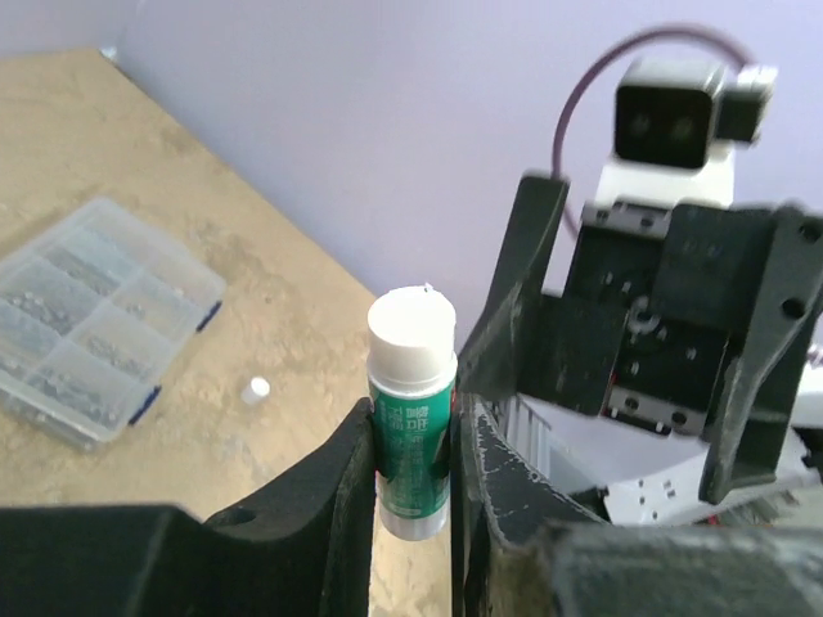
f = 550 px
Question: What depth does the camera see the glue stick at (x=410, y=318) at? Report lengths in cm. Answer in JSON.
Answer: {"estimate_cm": 11.1}

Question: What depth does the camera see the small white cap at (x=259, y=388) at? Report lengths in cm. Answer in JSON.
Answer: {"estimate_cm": 52.1}

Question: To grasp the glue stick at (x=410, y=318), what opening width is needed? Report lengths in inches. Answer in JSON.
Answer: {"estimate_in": 0.6}

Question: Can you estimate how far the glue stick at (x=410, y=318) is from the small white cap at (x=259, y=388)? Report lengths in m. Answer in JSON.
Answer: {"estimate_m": 0.452}

